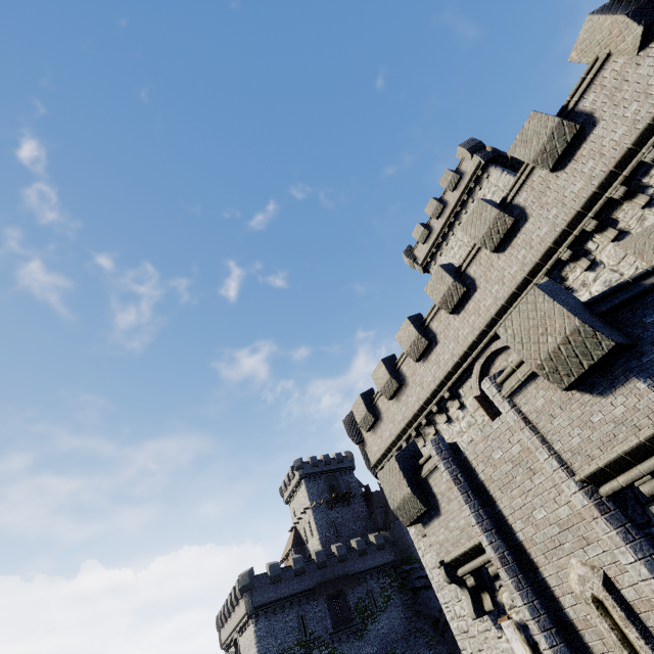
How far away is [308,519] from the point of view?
172 ft

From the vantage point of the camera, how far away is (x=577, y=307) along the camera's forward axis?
6746 mm

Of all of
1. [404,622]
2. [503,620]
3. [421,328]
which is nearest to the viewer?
[503,620]

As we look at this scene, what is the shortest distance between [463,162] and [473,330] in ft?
68.0

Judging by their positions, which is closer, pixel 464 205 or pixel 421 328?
pixel 421 328

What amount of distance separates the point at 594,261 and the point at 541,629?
9638 mm

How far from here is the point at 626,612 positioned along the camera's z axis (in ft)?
20.1

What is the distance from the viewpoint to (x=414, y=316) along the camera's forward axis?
1641 centimetres

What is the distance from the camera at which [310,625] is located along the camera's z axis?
36562 mm

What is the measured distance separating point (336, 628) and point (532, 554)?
1645 inches

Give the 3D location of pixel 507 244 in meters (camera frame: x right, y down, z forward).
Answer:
(6.65, -3.03, 12.05)

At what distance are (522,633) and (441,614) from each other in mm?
43764

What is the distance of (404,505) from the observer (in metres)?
10.5

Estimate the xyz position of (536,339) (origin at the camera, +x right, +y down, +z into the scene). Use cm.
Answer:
(442, 27, 688)

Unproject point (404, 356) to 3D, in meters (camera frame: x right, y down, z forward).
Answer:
(3.97, 1.50, 16.83)

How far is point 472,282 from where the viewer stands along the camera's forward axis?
525 inches

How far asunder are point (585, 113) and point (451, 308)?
24.2 ft

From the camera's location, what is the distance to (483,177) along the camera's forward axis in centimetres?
2606

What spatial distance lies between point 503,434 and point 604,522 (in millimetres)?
2652

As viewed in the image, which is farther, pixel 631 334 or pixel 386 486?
pixel 386 486

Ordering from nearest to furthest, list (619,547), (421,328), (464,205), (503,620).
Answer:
(619,547)
(503,620)
(421,328)
(464,205)

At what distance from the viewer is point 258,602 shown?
119ft

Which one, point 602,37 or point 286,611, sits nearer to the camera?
point 602,37
